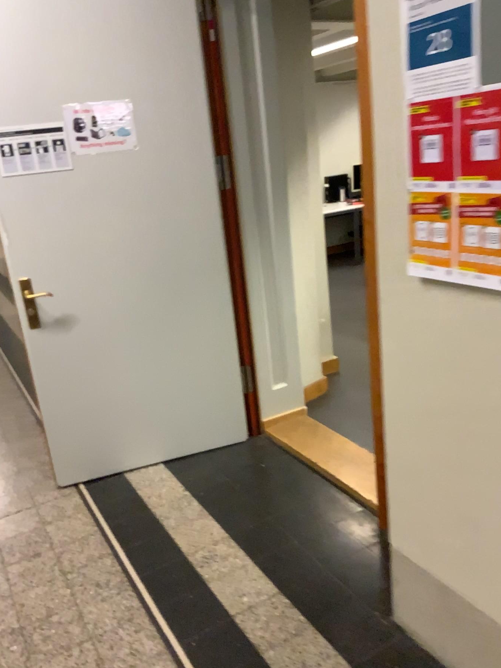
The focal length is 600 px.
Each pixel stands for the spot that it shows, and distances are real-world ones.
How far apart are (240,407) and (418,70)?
2.23 m

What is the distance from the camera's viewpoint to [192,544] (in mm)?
2470

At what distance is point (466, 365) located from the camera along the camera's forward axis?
4.67 ft

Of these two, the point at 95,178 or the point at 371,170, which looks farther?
the point at 95,178

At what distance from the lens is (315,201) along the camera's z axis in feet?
12.0

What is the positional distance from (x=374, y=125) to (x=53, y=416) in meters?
2.10

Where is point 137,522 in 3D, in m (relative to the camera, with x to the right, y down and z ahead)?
(-0.50, 0.84, 2.66)

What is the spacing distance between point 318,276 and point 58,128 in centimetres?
182

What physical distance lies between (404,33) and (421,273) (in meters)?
0.54

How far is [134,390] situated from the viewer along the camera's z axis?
9.96 ft

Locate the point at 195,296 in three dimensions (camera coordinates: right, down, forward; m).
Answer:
(-0.28, -0.19, 3.02)

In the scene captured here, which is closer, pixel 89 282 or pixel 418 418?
pixel 418 418

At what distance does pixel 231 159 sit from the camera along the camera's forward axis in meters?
2.95

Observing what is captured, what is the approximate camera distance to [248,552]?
238cm

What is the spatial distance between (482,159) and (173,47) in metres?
1.91

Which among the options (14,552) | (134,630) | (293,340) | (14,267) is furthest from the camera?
(293,340)

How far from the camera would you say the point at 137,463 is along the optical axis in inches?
123

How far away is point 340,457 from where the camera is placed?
2.98 meters

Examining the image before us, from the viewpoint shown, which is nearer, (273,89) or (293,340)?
(273,89)

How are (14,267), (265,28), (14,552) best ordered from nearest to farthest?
1. (14,552)
2. (14,267)
3. (265,28)

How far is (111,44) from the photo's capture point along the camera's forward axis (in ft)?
8.52

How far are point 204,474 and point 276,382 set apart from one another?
0.71m

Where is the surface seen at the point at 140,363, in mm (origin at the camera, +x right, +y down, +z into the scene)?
(-557, 146, 3006)
